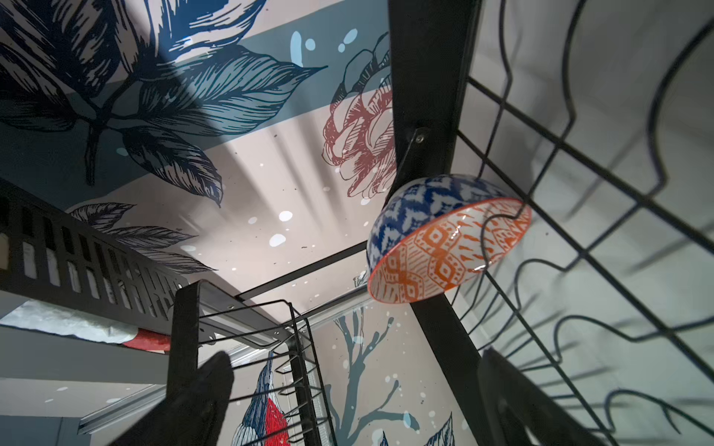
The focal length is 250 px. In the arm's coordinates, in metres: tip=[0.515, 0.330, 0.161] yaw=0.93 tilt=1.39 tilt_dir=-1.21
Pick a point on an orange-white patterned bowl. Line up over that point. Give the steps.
Orange-white patterned bowl: pixel (425, 246)
Going straight down, the gripper lands at: (633, 252)
Gap right in the image: about -0.022 m
Gap up in the image: about -0.114 m (measured in the arm's xy plane; from this camera angle, the point appears above the landing spot)
Image right, in the arm's axes = (cos(yaw), sin(yaw)) = (cos(0.93), sin(0.93)) = (0.598, 0.802)
Image up, in the arm's axes = (-sin(yaw), cos(yaw)) = (-0.802, 0.598)
Move = gap right * image right + gap up * image up = -0.022 * (0.598, 0.802) + (-0.114) * (-0.802, 0.598) = (0.078, -0.086) m
Target = tip + move = (0.515, 0.330) + (0.078, -0.086) = (0.593, 0.244) m
Length of the move = sqrt(0.078^2 + (-0.086)^2) = 0.116 m
Lined up before the move (within 0.02 m)? 0.116 >= 0.02, so no
